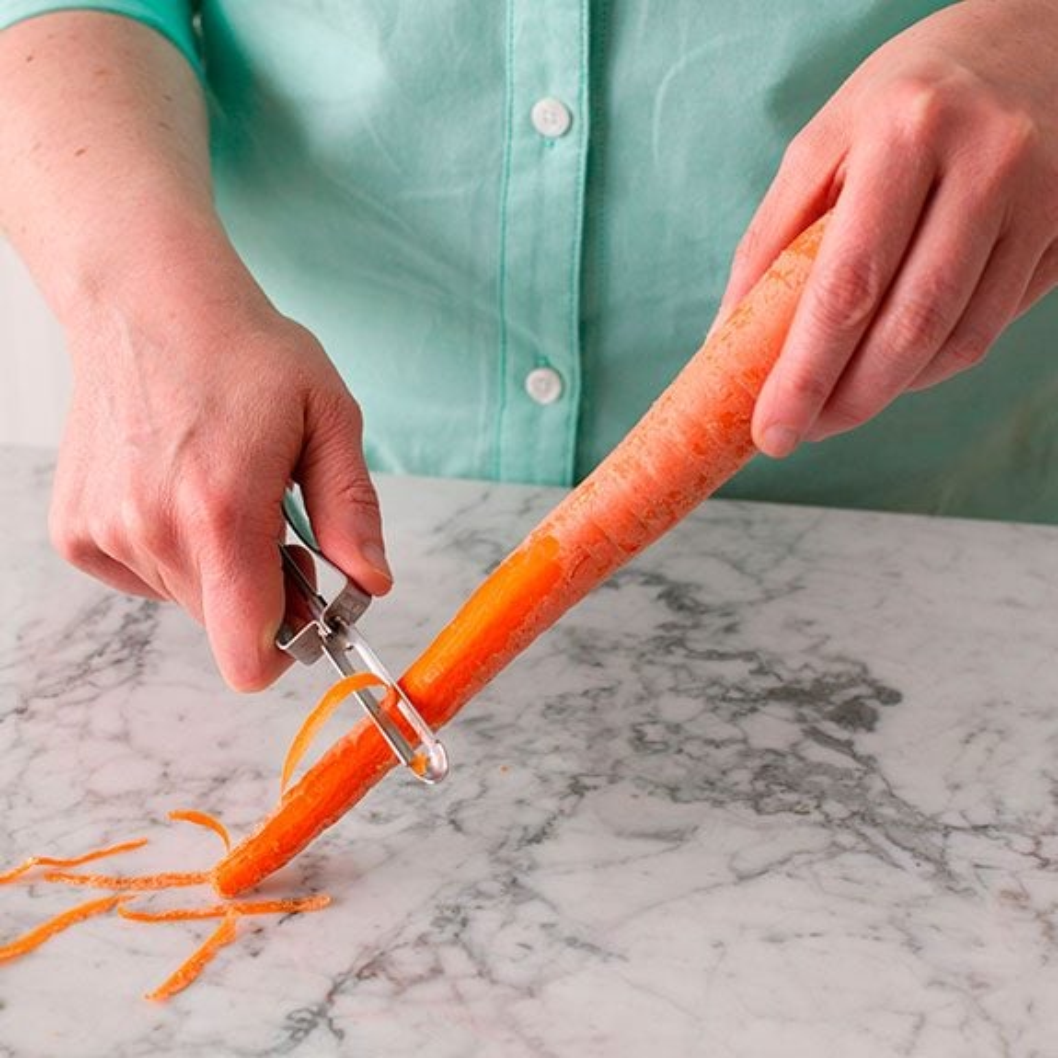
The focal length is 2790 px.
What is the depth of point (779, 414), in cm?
74.4
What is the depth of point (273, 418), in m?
0.77
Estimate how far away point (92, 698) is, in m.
0.84
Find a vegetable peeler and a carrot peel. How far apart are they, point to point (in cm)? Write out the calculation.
Vegetable peeler: at (346, 641), depth ~ 78.3 cm
Carrot peel: at (229, 908), depth ~ 76.1 cm
Gap in the image plane ~ 7.8 cm
Depth gap = 78.3 - 76.1 = 2.2 cm
Straight-line distance = sqrt(gap in the image plane**2 + depth gap**2) = sqrt(7.8**2 + 2.2**2) = 8.1 cm
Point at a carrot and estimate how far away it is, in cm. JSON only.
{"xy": [562, 554], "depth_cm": 80.1}
